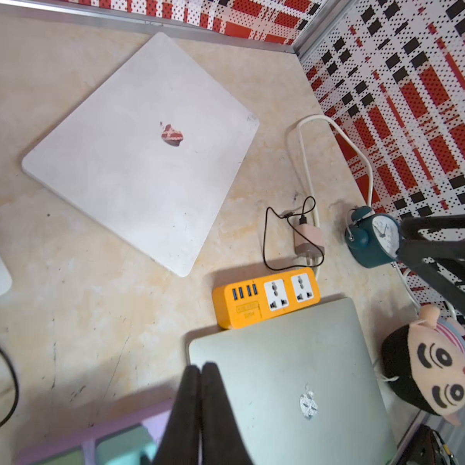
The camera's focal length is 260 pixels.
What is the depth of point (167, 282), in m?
0.31
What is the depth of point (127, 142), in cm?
32.8
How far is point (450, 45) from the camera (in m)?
0.46
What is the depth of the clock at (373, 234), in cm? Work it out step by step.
Real size ≈ 9.4 cm
Opposite edges: (362, 265), (382, 213)
Size in pixels = √((382 - 362)² + (265 - 213)²) = 56 px
Distance from the camera = focal length × real size / size in pixels = 260 × 9.4 / 56 = 43.6 cm
